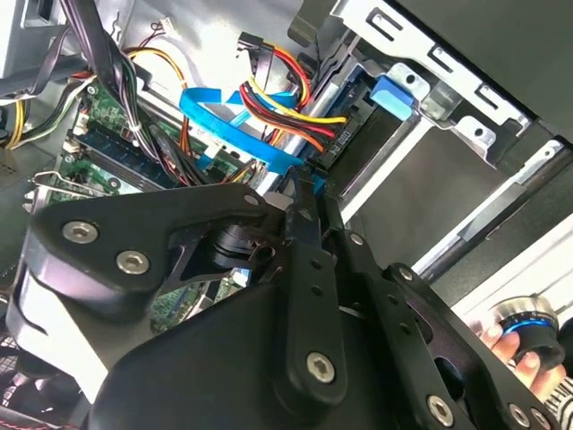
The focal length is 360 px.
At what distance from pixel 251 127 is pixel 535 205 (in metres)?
0.220

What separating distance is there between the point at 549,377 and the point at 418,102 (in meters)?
0.395

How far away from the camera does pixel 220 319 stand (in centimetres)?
7.1

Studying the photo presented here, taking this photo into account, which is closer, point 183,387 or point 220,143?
point 183,387

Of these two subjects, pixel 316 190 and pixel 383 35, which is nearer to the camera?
pixel 383 35

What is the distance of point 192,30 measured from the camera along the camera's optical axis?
0.272m

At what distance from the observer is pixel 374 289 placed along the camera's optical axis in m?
0.093

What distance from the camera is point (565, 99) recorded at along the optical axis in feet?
0.389

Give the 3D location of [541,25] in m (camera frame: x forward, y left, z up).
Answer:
(0.109, -0.079, 0.058)

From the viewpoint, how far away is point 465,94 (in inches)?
4.89

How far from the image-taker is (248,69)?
149 mm

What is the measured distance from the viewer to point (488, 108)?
4.97 inches

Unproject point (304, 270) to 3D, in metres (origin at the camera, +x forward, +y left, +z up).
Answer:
(0.085, -0.005, -0.014)

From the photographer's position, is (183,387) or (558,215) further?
(558,215)

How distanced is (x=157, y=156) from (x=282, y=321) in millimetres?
208

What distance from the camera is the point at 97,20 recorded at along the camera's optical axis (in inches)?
6.39

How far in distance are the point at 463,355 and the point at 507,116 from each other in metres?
0.086

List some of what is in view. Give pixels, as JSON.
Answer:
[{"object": "light-blue cable", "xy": [231, 128]}]
